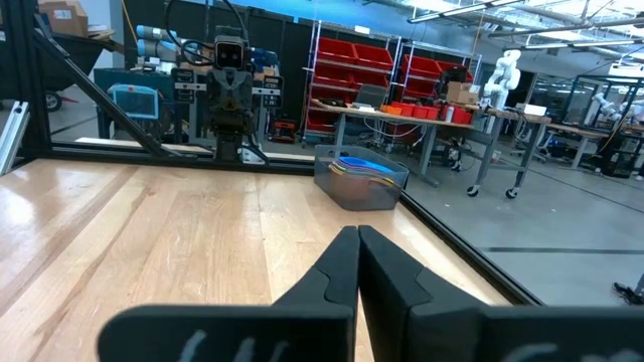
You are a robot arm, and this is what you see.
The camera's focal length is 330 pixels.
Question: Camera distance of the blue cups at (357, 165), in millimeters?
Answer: 632 millimeters

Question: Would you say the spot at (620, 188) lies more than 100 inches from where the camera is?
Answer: Yes

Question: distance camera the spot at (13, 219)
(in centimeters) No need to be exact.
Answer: 41 centimeters

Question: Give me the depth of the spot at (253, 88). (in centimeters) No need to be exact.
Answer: 57 centimeters

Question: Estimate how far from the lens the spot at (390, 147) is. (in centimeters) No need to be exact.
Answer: 451 centimeters

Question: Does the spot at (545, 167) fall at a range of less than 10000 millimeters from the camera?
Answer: Yes

